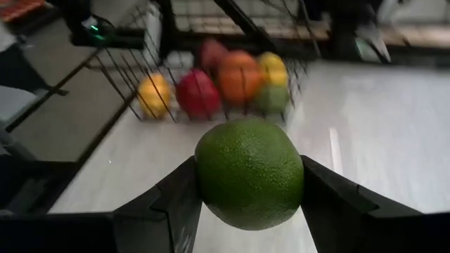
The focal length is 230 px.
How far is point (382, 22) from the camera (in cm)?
39.2
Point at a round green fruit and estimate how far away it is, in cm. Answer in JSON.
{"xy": [250, 172], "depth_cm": 8.2}
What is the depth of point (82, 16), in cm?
53.2
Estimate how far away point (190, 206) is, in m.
0.082
